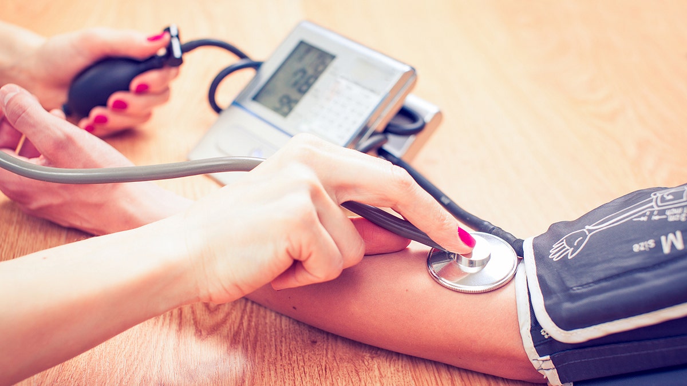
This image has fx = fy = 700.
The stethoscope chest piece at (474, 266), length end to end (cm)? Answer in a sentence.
In real life, the stethoscope chest piece at (474, 266) is about 4.4 cm long.
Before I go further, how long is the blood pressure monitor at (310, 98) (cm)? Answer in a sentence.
The overall length of the blood pressure monitor at (310, 98) works out to 15.5 cm.
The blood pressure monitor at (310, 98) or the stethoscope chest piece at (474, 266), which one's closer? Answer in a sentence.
Depth-wise, of the stethoscope chest piece at (474, 266) and the blood pressure monitor at (310, 98), the nearer is the stethoscope chest piece.
